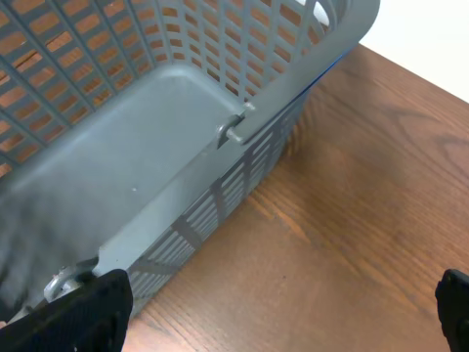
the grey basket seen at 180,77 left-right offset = Left 152 mm.
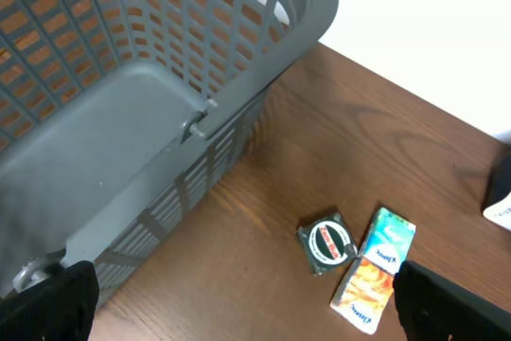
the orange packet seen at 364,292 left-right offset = Right 148 mm.
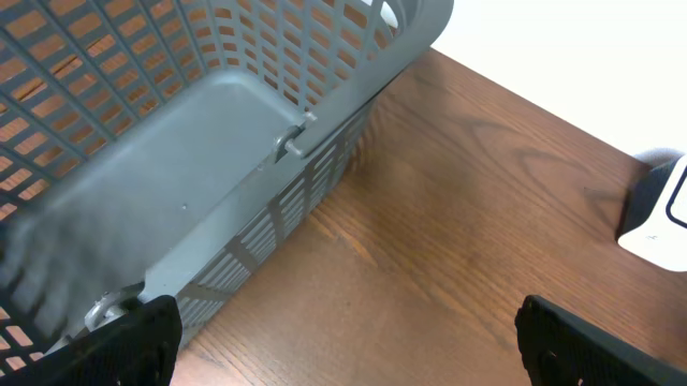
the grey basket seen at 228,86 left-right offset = Left 160 mm.
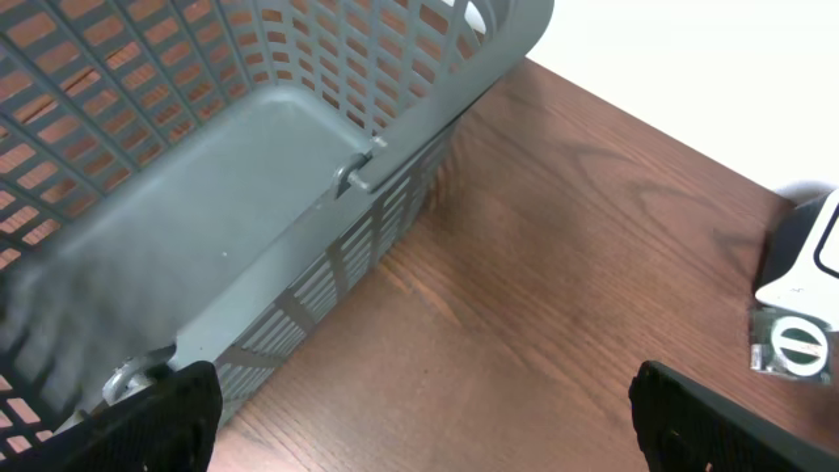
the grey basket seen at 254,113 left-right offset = Left 184 mm.
